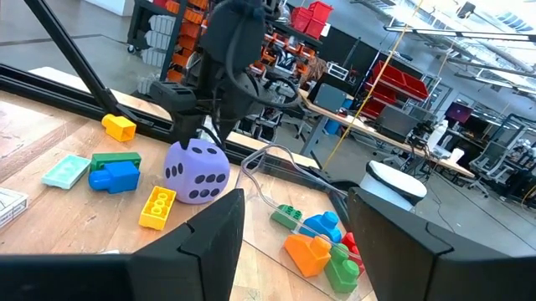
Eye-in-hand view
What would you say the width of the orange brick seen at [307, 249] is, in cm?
6.0 cm
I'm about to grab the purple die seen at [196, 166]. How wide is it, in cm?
10.1 cm
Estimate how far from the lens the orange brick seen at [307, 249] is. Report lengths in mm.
387 mm
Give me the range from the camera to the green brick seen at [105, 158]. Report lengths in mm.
387 mm
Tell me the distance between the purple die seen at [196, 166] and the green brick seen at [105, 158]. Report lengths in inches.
5.2 in
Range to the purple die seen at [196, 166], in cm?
39.6 cm
